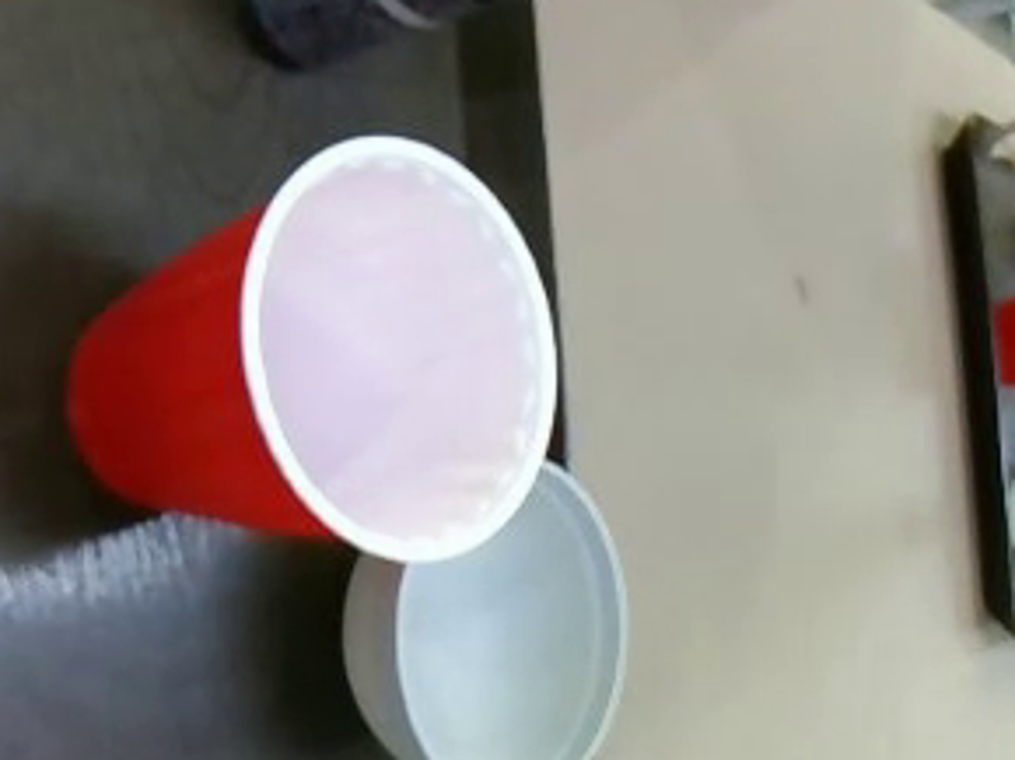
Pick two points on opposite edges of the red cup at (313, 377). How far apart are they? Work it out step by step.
Physical size: about 9.4 cm
Edges: (281, 533), (364, 139)
Size in the image = sqrt((364 - 281)^2 + (533 - 139)^2) = 403 px
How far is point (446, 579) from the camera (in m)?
0.434
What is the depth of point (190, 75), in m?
0.384
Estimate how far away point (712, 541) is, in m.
0.616
